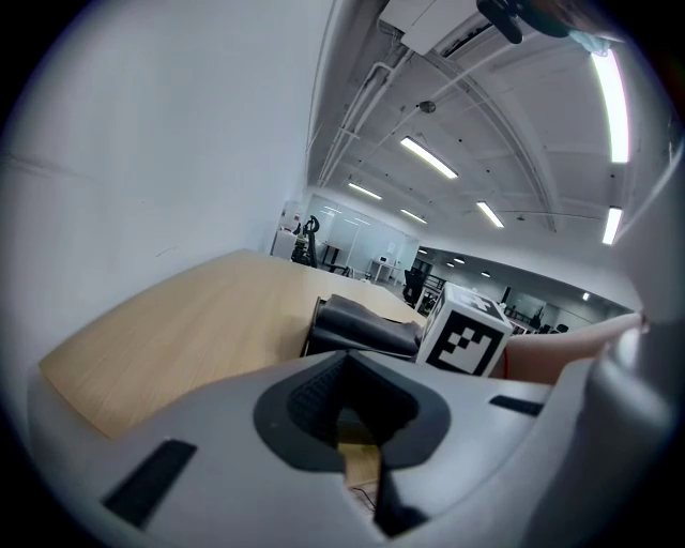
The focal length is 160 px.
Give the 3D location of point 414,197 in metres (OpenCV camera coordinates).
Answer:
(2.238, -2.425, 4.579)

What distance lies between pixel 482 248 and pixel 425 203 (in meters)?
2.260

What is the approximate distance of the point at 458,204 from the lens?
156.66 inches

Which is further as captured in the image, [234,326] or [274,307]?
[274,307]

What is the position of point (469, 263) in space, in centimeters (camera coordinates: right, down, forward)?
(419.6, -34.6, 460.5)

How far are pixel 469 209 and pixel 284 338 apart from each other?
18.519 feet

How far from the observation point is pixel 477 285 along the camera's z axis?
4.564 meters

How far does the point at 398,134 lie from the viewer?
8.158 feet

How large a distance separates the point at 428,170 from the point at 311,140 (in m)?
2.885

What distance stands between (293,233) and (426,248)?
4.340 meters

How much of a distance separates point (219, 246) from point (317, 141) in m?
3.271

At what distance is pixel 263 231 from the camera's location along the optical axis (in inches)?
54.25

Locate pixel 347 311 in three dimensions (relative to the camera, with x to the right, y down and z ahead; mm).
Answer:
(7, 76, 318)

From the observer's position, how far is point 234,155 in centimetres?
45.7

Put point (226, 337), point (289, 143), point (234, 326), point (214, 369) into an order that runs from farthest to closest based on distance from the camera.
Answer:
1. point (289, 143)
2. point (234, 326)
3. point (226, 337)
4. point (214, 369)

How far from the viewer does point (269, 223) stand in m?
1.468

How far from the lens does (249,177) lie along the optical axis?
0.678 metres

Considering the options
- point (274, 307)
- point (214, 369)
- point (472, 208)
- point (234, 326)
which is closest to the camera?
point (214, 369)

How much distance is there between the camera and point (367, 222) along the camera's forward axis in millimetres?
4639

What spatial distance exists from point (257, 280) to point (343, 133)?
2709mm

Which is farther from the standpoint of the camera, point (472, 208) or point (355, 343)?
point (472, 208)

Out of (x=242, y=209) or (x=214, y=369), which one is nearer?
(x=214, y=369)

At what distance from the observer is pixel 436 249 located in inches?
188.07
